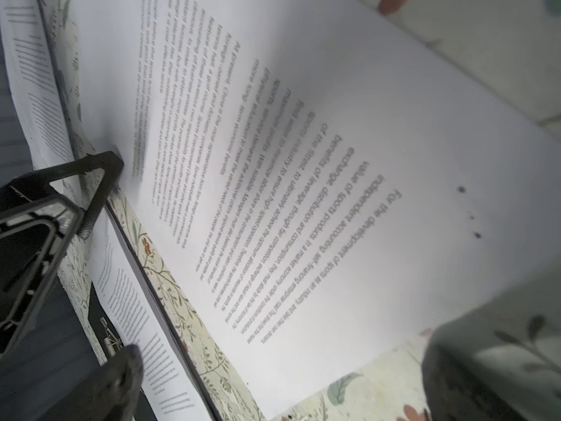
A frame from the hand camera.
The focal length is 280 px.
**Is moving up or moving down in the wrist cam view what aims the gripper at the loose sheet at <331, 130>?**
up

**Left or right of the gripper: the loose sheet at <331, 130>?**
right

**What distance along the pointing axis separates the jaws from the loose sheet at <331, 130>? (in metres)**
0.035

